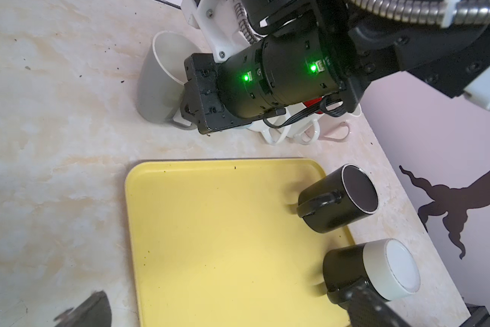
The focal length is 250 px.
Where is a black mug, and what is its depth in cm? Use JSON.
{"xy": [340, 199], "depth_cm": 37.4}
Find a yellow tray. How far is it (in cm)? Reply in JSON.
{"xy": [239, 318], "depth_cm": 30.7}
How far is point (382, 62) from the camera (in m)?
0.141
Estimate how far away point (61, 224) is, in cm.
26.4
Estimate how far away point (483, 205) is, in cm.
59.9
